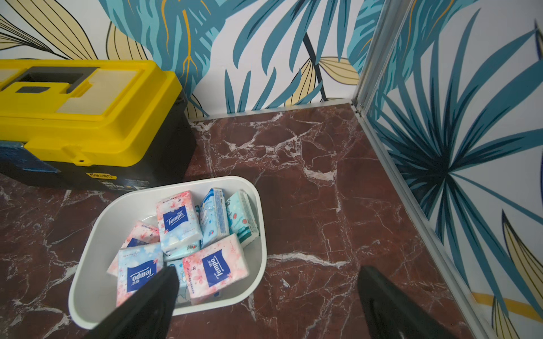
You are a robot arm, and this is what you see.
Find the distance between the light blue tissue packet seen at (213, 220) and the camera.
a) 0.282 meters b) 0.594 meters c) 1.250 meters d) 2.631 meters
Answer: a
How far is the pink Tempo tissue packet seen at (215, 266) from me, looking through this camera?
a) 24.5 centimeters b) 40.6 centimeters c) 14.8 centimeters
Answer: a
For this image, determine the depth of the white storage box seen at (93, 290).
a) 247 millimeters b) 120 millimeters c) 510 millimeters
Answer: a
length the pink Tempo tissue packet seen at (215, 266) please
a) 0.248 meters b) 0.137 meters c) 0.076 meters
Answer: c
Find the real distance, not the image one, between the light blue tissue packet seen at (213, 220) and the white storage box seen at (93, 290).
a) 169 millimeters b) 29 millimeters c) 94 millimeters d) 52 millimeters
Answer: a
